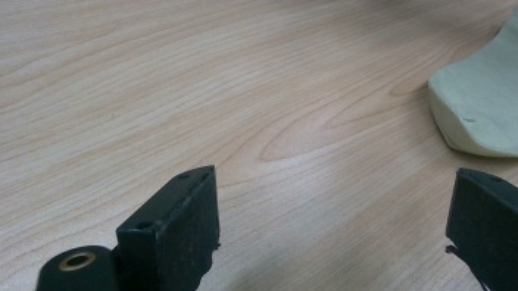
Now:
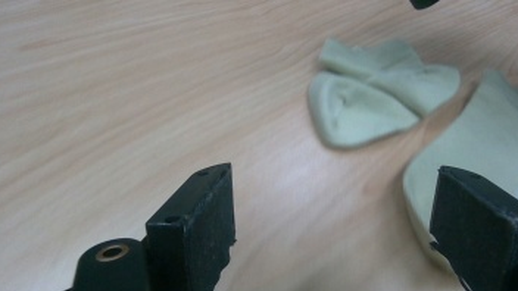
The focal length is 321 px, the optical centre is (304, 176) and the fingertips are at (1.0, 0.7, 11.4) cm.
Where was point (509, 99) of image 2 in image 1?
out of view
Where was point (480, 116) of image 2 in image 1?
[506, 45]
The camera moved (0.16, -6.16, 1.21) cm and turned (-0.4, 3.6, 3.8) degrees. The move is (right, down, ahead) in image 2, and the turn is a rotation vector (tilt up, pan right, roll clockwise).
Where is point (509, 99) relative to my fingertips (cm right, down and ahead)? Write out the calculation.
Same point in image 1: out of view, so can't triangulate
Estimated depth: about 22.2 cm
Right of the camera: about 14.4 cm
Down from the camera: about -5.4 cm
From the fingertips = (right, down, depth) - fingertips = (14.4, -5.4, 22.2) - (1.0, 0.7, 11.4) = (13.4, -6.1, 10.8) cm
Would closing now pinch that exact spot? no
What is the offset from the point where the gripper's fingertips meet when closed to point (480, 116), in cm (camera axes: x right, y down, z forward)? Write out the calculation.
Same point in image 1: (506, 45)
Lens distortion: small
Corrected for the turn = (506, 45) rotated by (0.4, -3.6, -3.8) degrees = (471, 35)
Disparity in y = 35 - 116 = -81 px
Pixels from centre = 35 - 176 = -141 px
Depth = (focal length * move down - pixels from centre * move ahead) / disparity = (321 * (-6.16) - (-141) * 1.21) / (-81) = (-1977.36 - (-170.61)) / (-81) = -1806.75 / (-81) = 22.3 cm
Right of the camera = (x - centre x) * depth / focal length = (480 - 304) * 22.3 / 321 = 12.2 cm
Down from the camera = (y - centre y) * depth / focal length = (116 - 176) * 22.3 / 321 = -4.2 cm
From the fingertips = (right, down, depth) - fingertips = (12.2, -4.2, 22.3) - (1.0, 0.7, 11.4) = (11.2, -4.9, 10.9) cm
Would closing now pinch that exact spot? no
